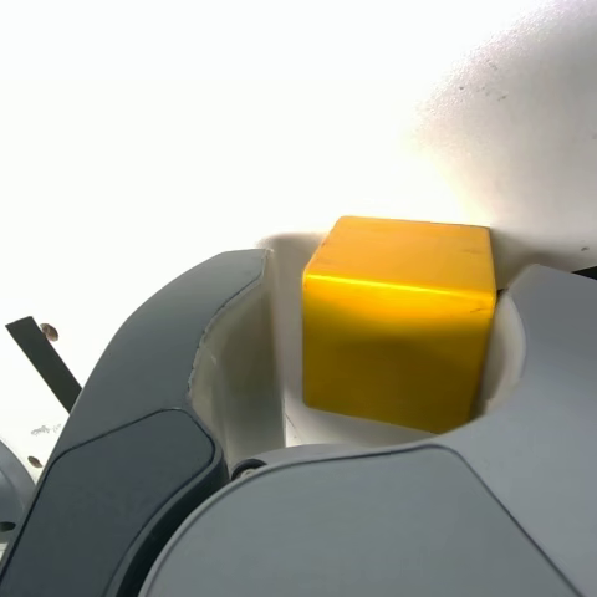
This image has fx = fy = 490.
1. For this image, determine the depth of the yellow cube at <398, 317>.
The distance from the camera to the yellow cube at <398, 317> is 10.1 cm.
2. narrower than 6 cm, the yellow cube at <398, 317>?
Yes
